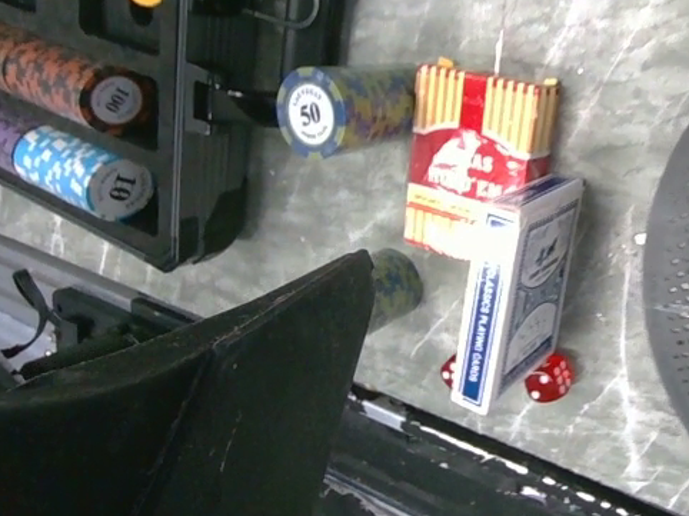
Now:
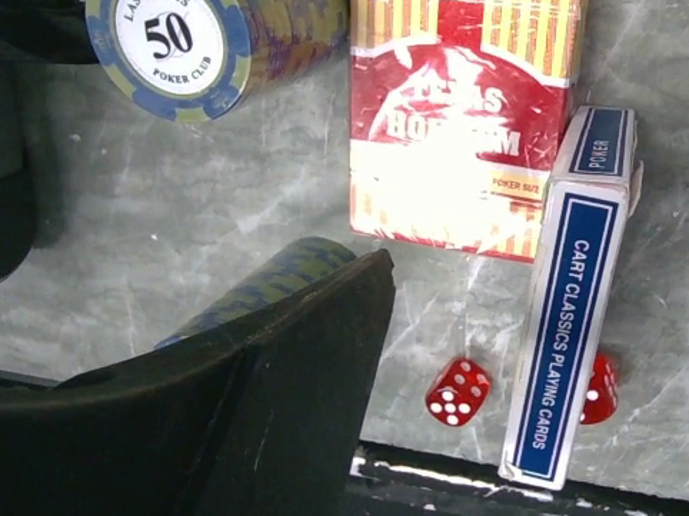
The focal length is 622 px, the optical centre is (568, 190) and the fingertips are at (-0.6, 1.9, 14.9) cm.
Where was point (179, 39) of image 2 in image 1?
[314, 116]
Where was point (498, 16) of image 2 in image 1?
[491, 113]
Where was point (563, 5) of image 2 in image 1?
[527, 108]
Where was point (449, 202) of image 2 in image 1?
[459, 227]
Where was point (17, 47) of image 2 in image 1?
[250, 117]
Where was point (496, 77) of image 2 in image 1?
[489, 150]
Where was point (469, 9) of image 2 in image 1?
[476, 108]
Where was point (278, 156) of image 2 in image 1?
[376, 192]
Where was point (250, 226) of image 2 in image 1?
[355, 237]
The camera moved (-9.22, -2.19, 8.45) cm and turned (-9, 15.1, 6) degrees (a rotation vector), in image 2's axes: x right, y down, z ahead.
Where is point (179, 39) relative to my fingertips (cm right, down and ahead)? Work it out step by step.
In image 1: (314, 116)
Lens distortion: small
With the camera's turn undone = (314, 116) rotated by (9, -15.1, -6) degrees = (67, 35)
Disparity in x = 67 - 179 = -112 px
Pixels from centre = 67 - 568 = -501 px
Depth = (focal length * move right - pixels from centre * move ahead) / disparity = (622 * (-9.22) - (-501) * 8.45) / (-112) = (-5734.84 - (-4233.45)) / (-112) = -1501.39 / (-112) = 13.4 cm
Right of the camera = (x - centre x) * depth / focal length = (179 - 568) * 13.4 / 622 = -8.4 cm
Down from the camera = (y - centre y) * depth / focal length = (39 - 190) * 13.4 / 622 = -3.3 cm
From the fingertips = (right, down, depth) - fingertips = (-8.4, -3.3, 13.4) - (-0.6, 1.9, 14.9) = (-7.8, -5.2, -1.5) cm
If I closed now, would that point be between the fingertips? no
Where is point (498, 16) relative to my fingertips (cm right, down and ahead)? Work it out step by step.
In image 1: (491, 113)
Lens distortion: small
With the camera's turn undone = (491, 113) rotated by (9, -15.1, -6) degrees = (295, 20)
Disparity in x = 295 - 498 = -203 px
Pixels from centre = 295 - 568 = -273 px
Depth = (focal length * move right - pixels from centre * move ahead) / disparity = (622 * (-9.22) - (-273) * 8.45) / (-203) = (-5734.84 - (-2306.85)) / (-203) = -3427.99 / (-203) = 16.9 cm
Right of the camera = (x - centre x) * depth / focal length = (498 - 568) * 16.9 / 622 = -1.9 cm
Down from the camera = (y - centre y) * depth / focal length = (16 - 190) * 16.9 / 622 = -4.7 cm
From the fingertips = (right, down, depth) - fingertips = (-1.9, -4.7, 16.9) - (-0.6, 1.9, 14.9) = (-1.3, -6.6, 2.0) cm
If I closed now, would that point be between the fingertips? no
